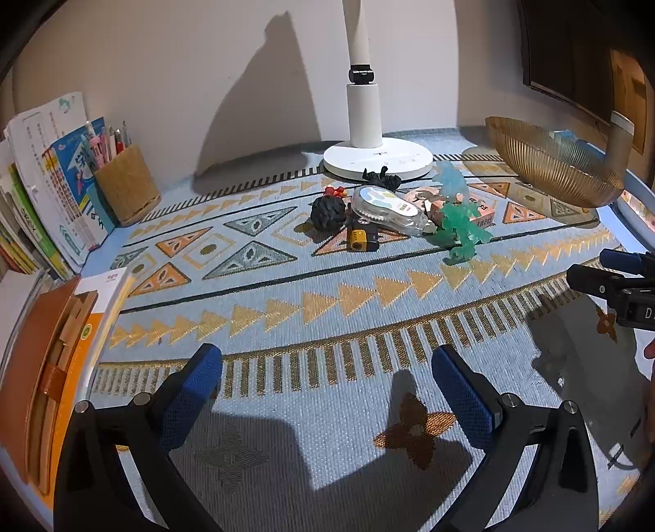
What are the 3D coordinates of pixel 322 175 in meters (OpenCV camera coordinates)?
(-0.003, -0.131, 0.319)

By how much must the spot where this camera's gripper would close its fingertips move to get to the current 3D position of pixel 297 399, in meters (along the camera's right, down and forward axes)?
(-0.015, 0.035, -0.005)

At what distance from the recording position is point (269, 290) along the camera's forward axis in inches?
7.32

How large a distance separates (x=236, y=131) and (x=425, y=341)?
0.42 m

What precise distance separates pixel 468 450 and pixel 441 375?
0.05 metres

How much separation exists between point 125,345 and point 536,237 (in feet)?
1.32

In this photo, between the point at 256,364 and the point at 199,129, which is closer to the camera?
the point at 256,364

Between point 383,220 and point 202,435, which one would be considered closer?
point 202,435

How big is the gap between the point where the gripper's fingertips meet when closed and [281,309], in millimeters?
52

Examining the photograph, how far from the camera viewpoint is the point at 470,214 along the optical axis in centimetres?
17.7

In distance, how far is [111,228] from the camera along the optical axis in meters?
0.33

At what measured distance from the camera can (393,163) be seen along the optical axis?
287 mm

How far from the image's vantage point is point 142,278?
22.0 centimetres

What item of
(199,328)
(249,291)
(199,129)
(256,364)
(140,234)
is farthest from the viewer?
(199,129)

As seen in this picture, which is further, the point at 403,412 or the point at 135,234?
the point at 135,234

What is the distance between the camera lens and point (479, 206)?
0.20 metres

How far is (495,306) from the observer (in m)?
0.15

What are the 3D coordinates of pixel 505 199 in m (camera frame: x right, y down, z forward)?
(0.223, -0.092, 0.243)

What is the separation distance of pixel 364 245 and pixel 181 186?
1.239 feet

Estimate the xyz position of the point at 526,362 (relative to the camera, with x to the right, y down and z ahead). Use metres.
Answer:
(0.128, 0.056, 0.114)

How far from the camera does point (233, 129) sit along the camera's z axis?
357 millimetres

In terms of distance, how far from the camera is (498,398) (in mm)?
62

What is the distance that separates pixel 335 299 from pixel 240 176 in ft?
0.96

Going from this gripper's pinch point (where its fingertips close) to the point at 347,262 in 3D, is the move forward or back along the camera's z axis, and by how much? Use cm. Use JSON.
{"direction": "forward", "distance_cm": 6.7}

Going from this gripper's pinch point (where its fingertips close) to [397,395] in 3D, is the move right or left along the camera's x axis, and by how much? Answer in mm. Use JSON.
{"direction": "right", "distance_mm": 39}

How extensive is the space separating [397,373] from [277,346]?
7.4 cm

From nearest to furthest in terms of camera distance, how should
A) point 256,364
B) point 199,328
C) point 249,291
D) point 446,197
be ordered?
point 256,364, point 199,328, point 249,291, point 446,197
